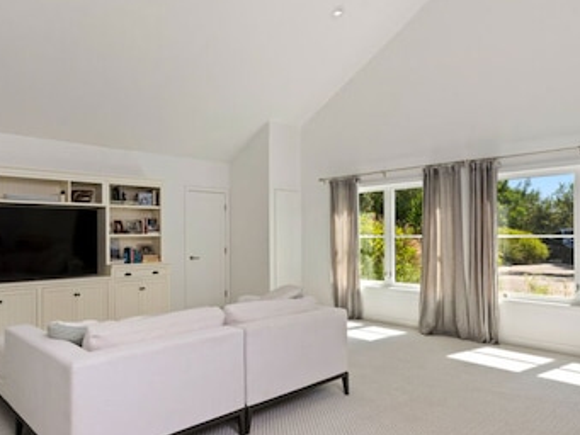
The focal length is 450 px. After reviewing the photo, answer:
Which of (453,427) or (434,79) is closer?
(453,427)

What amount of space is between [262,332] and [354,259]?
369cm

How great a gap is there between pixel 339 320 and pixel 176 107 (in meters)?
3.33

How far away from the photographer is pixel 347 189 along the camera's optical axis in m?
6.49

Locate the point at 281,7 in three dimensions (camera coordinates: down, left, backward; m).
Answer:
(-2.15, 0.13, -4.68)

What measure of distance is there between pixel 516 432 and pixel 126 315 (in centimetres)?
406

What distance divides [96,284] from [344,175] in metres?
3.69

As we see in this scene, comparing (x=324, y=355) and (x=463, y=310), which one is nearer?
(x=324, y=355)

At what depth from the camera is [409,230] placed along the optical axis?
6.29 meters

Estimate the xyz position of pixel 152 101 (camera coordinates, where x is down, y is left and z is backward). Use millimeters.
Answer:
(-1370, 1634, -5059)

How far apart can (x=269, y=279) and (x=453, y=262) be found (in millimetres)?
2339

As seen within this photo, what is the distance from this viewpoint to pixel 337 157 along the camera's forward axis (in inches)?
263

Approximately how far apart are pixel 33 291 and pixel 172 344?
2.92 meters

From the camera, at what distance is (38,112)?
14.8ft

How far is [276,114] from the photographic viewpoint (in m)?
6.49

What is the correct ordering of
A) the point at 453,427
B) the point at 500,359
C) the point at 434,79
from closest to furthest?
1. the point at 453,427
2. the point at 500,359
3. the point at 434,79

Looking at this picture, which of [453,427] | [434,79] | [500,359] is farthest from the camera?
[434,79]

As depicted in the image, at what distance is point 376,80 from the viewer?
20.3ft

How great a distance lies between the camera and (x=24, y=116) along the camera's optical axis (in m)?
4.48

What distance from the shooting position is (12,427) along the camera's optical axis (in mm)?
2549

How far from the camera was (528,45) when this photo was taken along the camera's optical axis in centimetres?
509

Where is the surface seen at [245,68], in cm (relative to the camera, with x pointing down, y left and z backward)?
(-174, 55, -525)

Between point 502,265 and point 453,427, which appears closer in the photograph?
point 453,427
